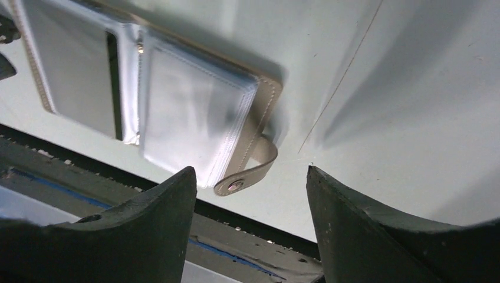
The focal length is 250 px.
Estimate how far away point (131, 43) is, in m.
0.135
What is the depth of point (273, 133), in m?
0.155
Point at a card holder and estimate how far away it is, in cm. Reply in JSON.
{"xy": [197, 101], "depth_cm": 14.1}
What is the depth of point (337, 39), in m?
0.112
